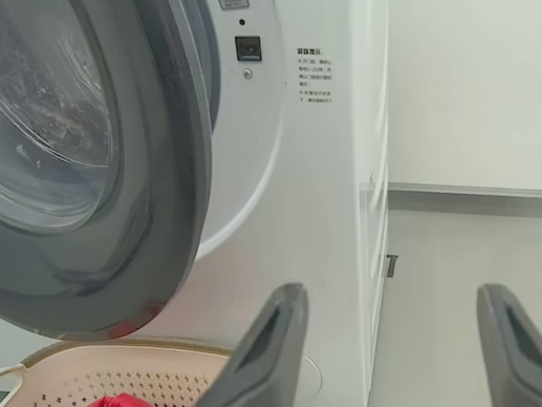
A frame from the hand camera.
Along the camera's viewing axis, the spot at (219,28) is 484 mm out.
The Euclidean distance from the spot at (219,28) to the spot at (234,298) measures 266 mm.
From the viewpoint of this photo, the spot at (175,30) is 318 mm away.
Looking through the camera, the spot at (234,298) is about 574 mm away.
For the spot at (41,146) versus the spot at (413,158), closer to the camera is the spot at (41,146).
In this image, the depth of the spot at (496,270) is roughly 915 mm.
